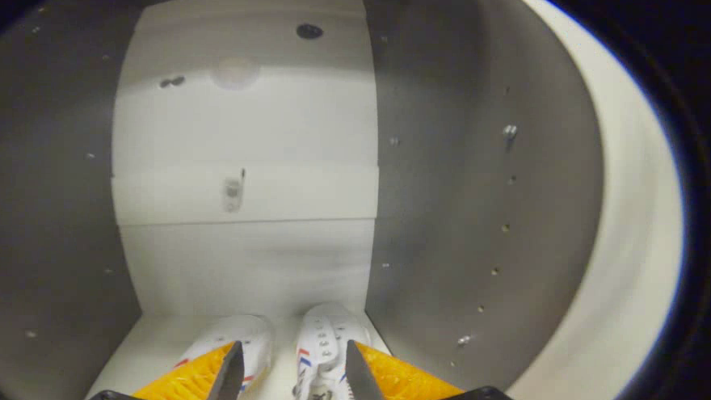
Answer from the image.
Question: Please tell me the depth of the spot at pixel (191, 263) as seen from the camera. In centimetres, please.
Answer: 28

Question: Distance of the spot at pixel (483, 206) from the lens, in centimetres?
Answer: 18

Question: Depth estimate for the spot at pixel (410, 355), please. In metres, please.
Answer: 0.24

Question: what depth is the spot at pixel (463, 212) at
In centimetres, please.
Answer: 20

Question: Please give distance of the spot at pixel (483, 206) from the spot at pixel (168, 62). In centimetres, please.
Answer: 39

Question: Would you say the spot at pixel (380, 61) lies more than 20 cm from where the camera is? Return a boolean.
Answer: true

